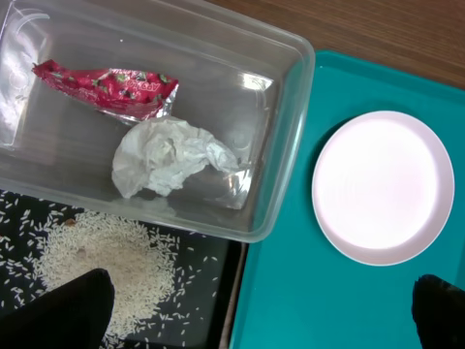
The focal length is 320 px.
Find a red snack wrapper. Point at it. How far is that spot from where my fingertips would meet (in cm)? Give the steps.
Where the fingertips would meet: pixel (262, 286), depth ≈ 9.5 cm
Red snack wrapper: pixel (129, 93), depth ≈ 32.6 cm
Forward = object depth − fingertip depth = 32.6 − 9.5 = 23.1 cm
Right of the fingertips ≈ -14.0 cm
Down from the fingertips ≈ -11.9 cm
Distance = √(forward² + right² + down²) = √(23.1² + (-14.0)² + (-11.9)²) = 29.5 cm
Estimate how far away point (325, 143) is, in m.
0.383
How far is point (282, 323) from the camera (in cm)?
38.3
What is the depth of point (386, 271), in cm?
40.4
